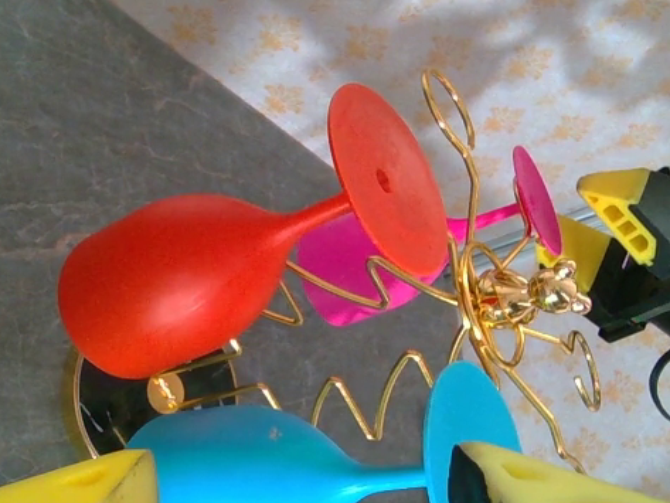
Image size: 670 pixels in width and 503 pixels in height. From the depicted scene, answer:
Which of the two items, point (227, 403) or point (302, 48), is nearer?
point (227, 403)

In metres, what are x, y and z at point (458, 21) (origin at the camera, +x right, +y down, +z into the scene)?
(0.129, -0.242, 0.603)

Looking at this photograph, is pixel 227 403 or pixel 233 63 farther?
pixel 233 63

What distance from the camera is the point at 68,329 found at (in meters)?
0.256

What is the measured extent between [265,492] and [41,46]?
1.430 ft

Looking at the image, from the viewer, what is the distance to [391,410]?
2.377 ft

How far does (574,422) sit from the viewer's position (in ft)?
2.704

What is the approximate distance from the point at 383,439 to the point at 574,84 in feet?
1.599

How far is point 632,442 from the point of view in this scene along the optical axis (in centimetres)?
77.2

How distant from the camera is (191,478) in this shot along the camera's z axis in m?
0.230

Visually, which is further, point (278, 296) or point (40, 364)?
point (278, 296)

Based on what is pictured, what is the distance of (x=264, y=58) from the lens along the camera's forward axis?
63.3 cm

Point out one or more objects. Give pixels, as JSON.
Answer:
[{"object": "red glass", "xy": [179, 282]}, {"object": "blue glass", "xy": [264, 495]}]

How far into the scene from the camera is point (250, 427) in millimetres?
239

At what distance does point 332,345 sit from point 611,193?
387 millimetres

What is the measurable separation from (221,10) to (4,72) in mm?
232

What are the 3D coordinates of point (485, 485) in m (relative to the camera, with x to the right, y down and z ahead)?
(0.020, 0.032, 0.076)

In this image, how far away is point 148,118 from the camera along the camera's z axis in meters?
0.543
